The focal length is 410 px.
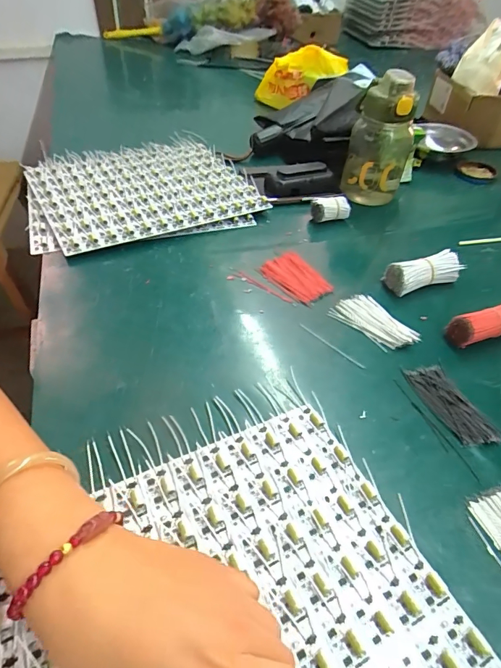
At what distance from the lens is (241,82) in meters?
1.022

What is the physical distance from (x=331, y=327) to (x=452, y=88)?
0.577m

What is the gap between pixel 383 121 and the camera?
0.544m

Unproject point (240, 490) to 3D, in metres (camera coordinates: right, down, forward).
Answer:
(-0.007, 0.118, 0.313)

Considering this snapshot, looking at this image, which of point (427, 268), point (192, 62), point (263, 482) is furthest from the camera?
point (192, 62)

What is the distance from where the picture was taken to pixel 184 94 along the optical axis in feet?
3.769

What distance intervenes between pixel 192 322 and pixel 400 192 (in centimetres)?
42.6

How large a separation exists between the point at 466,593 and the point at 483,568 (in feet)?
0.078

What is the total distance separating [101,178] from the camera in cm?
61.5

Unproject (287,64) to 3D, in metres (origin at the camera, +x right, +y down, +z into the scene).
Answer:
(0.072, -0.524, 0.806)

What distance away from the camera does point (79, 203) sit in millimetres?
560

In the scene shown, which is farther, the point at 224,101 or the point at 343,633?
the point at 224,101

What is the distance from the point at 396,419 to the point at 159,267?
31.3cm

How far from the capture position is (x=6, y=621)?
242 millimetres

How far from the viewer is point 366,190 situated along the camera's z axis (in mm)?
622

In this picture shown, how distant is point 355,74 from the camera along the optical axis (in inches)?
28.45

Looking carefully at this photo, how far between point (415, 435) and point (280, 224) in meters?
0.353

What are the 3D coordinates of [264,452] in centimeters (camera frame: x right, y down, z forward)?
(1.1, 9.6, 33.7)

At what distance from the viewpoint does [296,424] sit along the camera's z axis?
1.174ft

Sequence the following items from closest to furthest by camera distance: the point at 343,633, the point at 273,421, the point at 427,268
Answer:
the point at 343,633, the point at 273,421, the point at 427,268

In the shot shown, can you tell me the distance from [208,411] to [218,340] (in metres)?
0.082

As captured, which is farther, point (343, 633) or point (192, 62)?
point (192, 62)
